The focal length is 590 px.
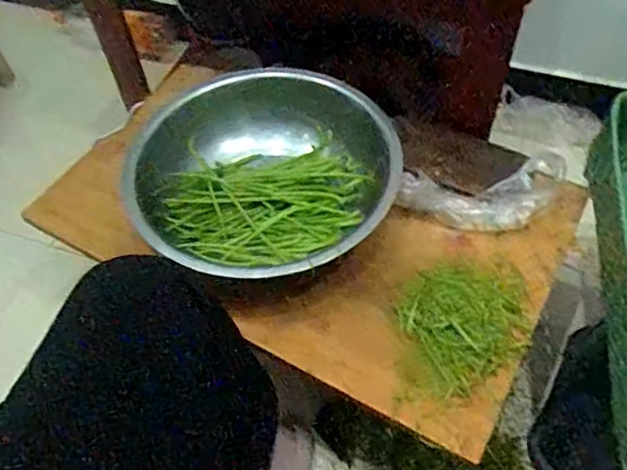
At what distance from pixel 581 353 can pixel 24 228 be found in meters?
0.99

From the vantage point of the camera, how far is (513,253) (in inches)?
29.30

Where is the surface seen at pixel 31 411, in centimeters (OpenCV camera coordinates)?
(-25.3, 15.8, 53.3)

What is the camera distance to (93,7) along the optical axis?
3.938 ft

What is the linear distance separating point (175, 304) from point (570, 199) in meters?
0.50

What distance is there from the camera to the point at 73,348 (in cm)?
56.0

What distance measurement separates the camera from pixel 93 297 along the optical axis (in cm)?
56.1

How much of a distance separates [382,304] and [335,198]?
15.5cm

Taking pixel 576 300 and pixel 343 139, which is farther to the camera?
pixel 576 300

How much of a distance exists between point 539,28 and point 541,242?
1.672ft

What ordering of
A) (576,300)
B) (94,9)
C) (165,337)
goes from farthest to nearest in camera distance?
1. (94,9)
2. (576,300)
3. (165,337)

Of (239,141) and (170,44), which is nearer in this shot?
(239,141)

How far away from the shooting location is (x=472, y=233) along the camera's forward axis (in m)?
0.75

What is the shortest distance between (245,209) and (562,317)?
0.54 metres

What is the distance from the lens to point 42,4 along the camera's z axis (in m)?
1.31

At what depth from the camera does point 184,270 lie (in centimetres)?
62.2

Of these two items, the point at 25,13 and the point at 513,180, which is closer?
the point at 513,180

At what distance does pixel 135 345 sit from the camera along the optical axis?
0.61 meters

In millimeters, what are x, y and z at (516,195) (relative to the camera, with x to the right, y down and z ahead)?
(251, -49, 734)

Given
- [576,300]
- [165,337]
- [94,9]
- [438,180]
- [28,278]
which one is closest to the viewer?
[165,337]

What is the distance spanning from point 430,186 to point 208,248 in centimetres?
29.3

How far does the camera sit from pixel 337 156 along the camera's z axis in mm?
797

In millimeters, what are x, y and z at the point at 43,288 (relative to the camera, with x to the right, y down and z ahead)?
(-496, 98, 1092)
